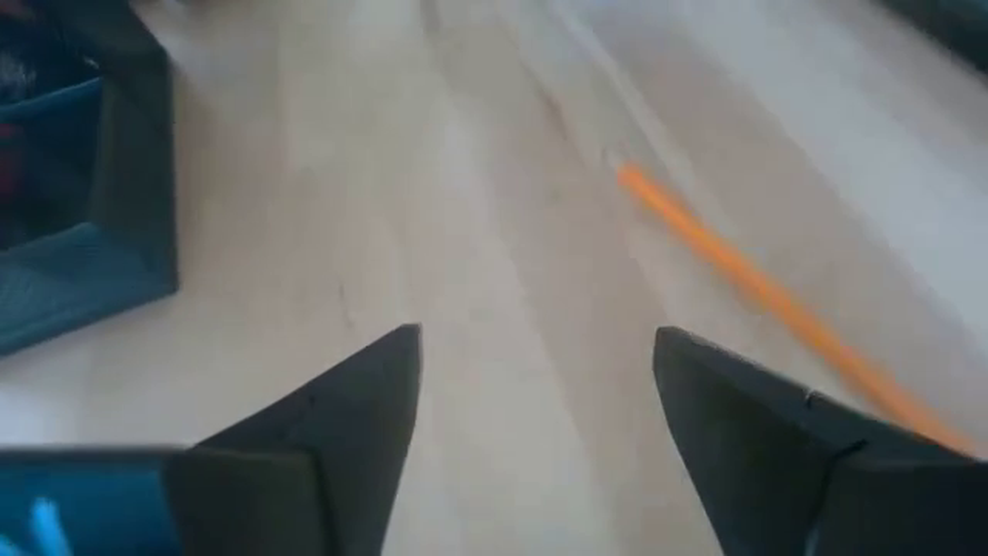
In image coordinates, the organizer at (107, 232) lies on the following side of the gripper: left.
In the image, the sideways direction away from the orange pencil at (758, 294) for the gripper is left.
